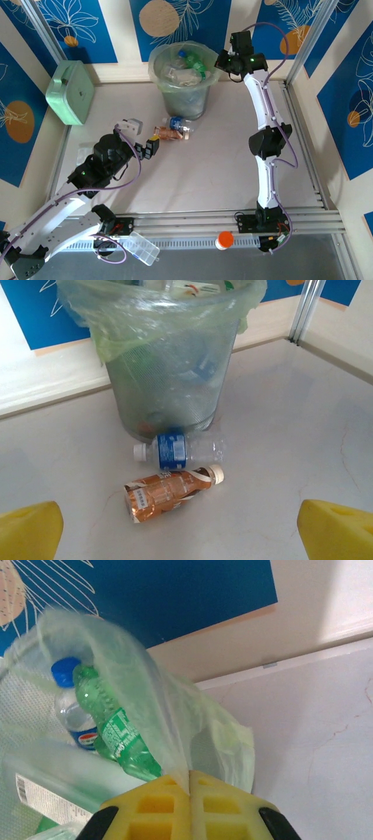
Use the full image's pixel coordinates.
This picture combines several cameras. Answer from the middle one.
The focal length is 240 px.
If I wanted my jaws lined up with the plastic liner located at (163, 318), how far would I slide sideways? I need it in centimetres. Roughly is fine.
2 cm to the left.
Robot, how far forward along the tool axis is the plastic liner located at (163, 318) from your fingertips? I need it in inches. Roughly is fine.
10 in forward.
